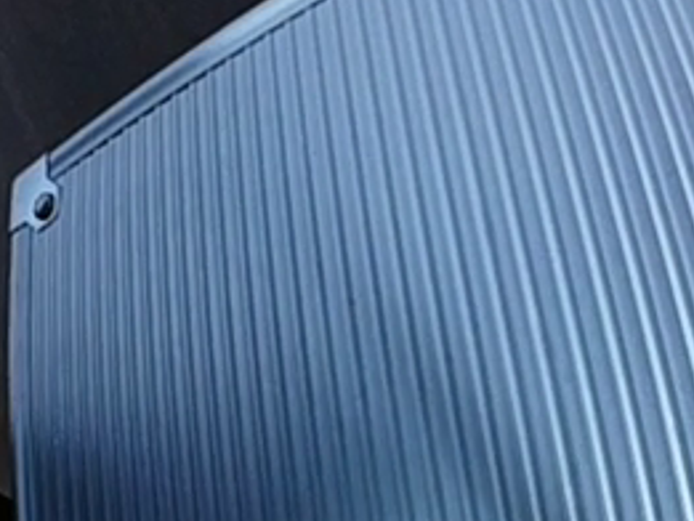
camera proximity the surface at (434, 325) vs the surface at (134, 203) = surface at (434, 325)
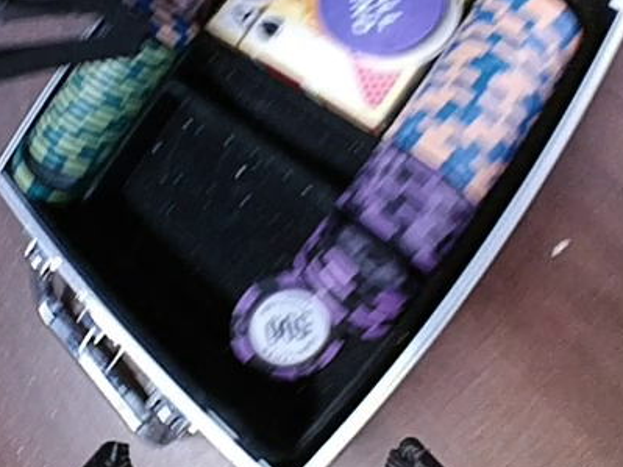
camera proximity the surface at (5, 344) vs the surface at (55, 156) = surface at (55, 156)
